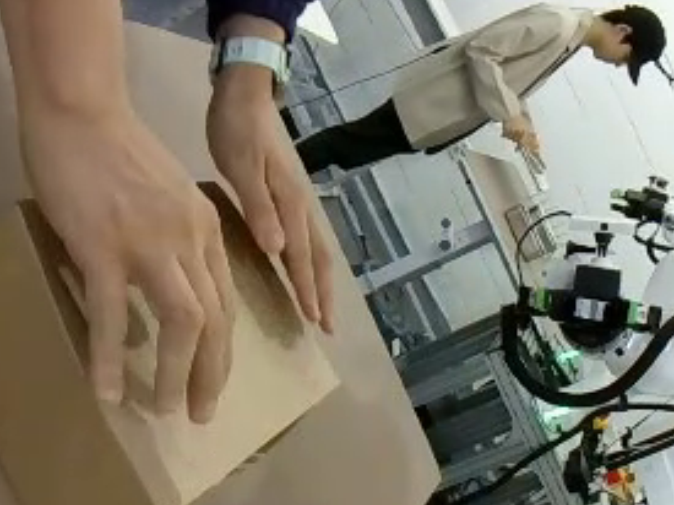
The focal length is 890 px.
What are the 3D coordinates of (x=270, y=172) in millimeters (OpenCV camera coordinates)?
(-48, -58, 639)

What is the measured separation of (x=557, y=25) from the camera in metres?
2.860

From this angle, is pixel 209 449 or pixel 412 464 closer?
pixel 209 449

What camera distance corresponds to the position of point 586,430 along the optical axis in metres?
2.572

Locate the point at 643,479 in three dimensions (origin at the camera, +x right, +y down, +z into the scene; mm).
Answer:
(992, 714, 2686)

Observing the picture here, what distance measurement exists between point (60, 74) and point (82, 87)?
0.013 metres

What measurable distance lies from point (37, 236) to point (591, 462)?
2.451 metres

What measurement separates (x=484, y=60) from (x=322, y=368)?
235.4cm

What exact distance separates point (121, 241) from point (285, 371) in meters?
0.225

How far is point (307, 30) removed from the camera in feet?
4.806

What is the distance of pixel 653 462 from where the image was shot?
8.812 ft

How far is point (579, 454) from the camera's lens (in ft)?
8.435

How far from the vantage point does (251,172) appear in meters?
0.632

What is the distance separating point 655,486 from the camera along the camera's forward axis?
2635mm

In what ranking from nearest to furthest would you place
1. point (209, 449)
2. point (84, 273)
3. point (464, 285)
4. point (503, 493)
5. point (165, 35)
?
point (84, 273)
point (209, 449)
point (165, 35)
point (503, 493)
point (464, 285)

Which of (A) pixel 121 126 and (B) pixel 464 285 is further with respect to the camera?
(B) pixel 464 285

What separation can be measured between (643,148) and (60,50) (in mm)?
4041

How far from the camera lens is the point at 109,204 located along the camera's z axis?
1.356ft

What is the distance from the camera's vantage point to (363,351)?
1.039 meters

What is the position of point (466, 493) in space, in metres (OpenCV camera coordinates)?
(0.412, 0.760, 2.722)

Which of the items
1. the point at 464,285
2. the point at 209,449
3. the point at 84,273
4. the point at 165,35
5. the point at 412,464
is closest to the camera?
the point at 84,273

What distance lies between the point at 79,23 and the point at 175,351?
0.168 meters

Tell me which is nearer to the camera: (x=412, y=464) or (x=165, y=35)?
(x=165, y=35)
